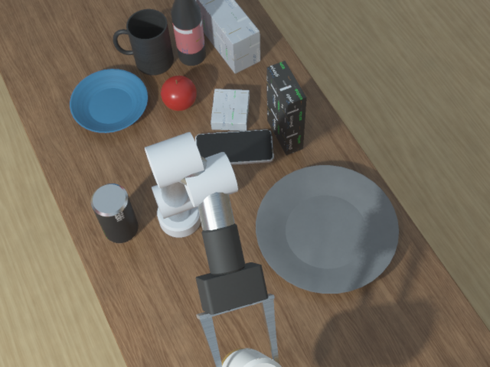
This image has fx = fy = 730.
1. Which is nearer in depth, the phone near (238, 146) or the spot at (428, 227)?
The phone near (238, 146).
2. How far away does the plate near (327, 229) sit from the point where this was shot? No need to be exact. Write numbers in words.
One hundred thirty-eight centimetres.
3. How much distance lies between the mug near (148, 50) and the plate near (327, 229), point to point? No need to be exact. Write numbers in words.
Fifty-two centimetres.
4. How far are the spot at (458, 359) and the can near (115, 212) from each other? No need to be exact. Write numbers in words.
Sixty-four centimetres.
5. Estimate, in the real 3D scene, the distance from the spot at (428, 227) to the phone near (238, 146). No need to be exact. Write numbers in words.
Ninety centimetres.
6. ok so the can near (115, 212) and the mug near (148, 50), which one is further away from the camera in this shot
The mug.
7. Give the depth of the spot at (331, 216) relative to the camera. No need to be exact. Write numbers in words.
One hundred thirty-nine centimetres.
8. If you stretched a string from the spot at (16, 358) straight to the spot at (482, 176), how long would it be? No need to be exact. Write numbers in words.
One hundred forty-six centimetres.
